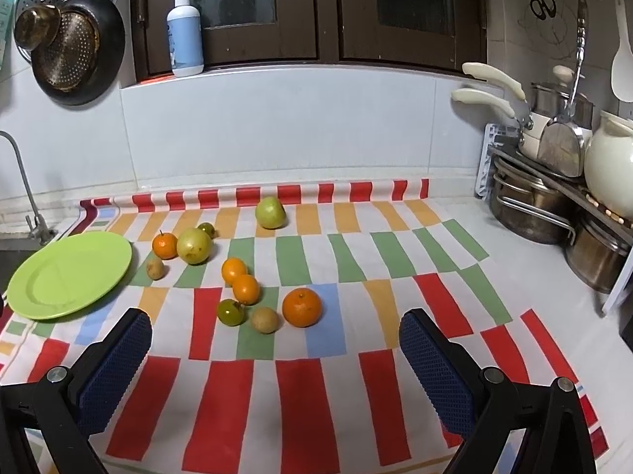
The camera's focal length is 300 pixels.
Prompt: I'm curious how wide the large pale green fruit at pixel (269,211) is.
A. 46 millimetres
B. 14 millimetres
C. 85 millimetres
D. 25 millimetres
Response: A

